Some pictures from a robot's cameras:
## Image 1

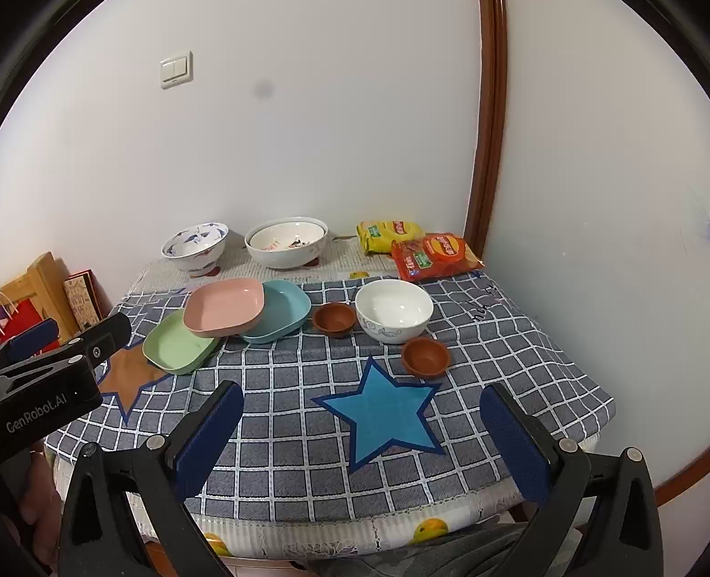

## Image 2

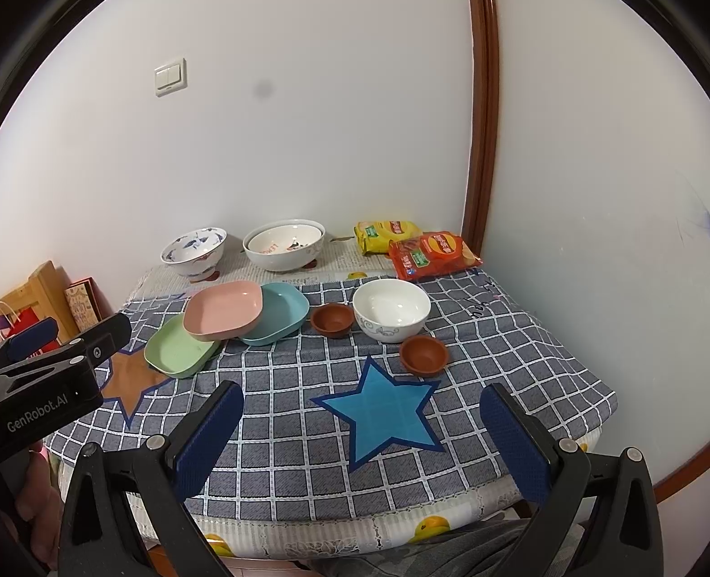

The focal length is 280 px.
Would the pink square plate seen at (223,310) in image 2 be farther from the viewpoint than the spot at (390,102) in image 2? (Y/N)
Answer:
N.
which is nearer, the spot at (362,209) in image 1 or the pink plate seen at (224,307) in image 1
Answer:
The pink plate seen at (224,307) in image 1.
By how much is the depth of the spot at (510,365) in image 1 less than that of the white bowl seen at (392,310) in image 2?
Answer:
8.9 cm.
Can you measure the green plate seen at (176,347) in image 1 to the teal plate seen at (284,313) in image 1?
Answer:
Approximately 21.2 cm.
